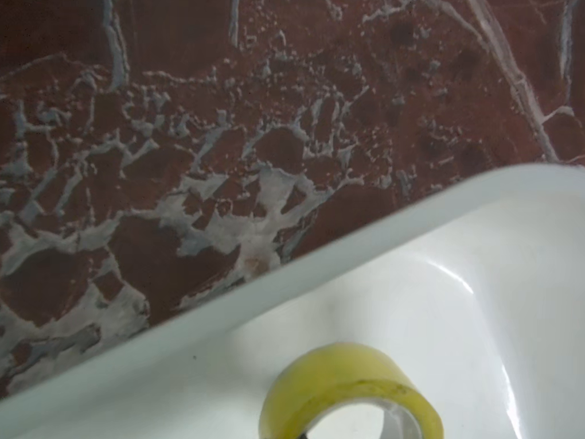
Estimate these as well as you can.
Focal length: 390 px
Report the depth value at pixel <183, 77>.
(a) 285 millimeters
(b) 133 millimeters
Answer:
b
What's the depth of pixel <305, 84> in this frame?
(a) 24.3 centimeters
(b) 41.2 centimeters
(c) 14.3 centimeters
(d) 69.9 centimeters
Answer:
c
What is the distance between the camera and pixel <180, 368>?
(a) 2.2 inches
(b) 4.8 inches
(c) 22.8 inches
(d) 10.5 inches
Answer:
b
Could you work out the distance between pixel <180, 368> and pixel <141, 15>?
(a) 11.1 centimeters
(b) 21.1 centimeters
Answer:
a
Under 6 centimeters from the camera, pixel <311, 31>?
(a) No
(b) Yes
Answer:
a
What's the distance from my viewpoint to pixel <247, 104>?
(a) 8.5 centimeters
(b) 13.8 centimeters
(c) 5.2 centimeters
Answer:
b
